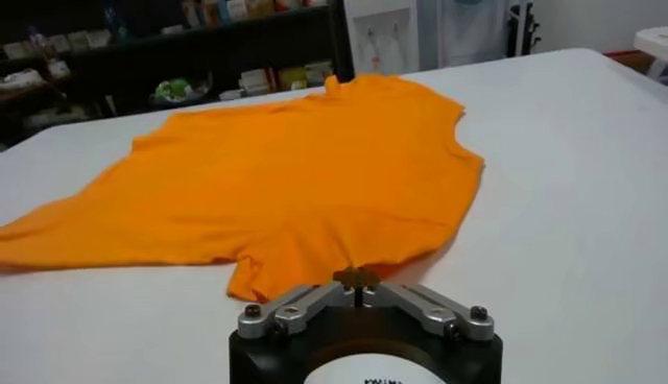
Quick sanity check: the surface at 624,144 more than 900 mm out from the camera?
No.

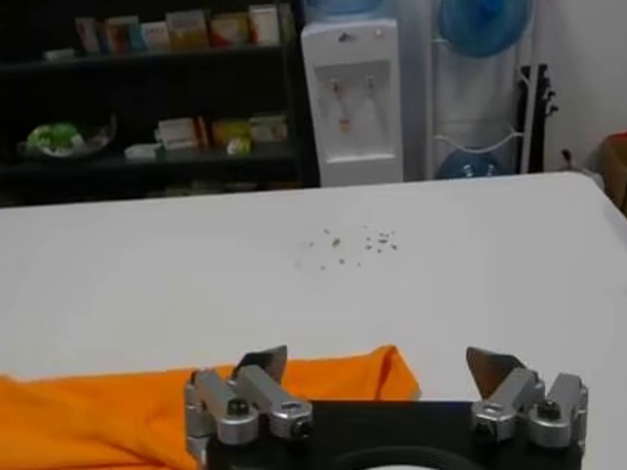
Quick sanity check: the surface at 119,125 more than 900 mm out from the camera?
Yes.

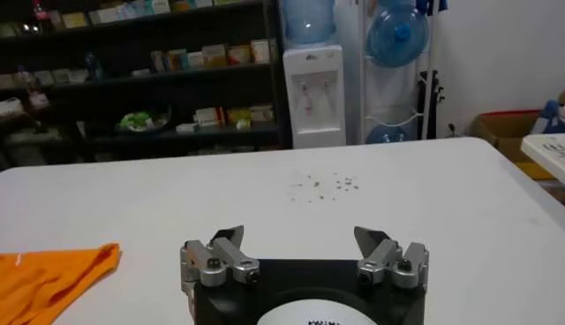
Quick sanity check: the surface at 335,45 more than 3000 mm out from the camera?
No.

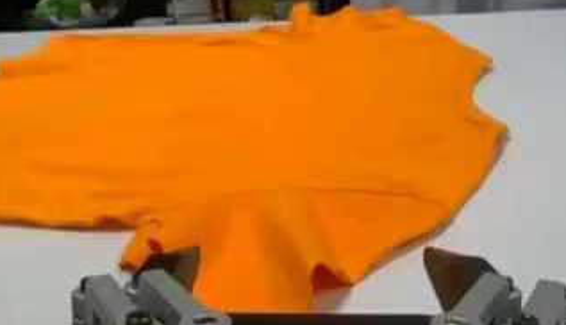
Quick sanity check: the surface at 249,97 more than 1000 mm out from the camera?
No.

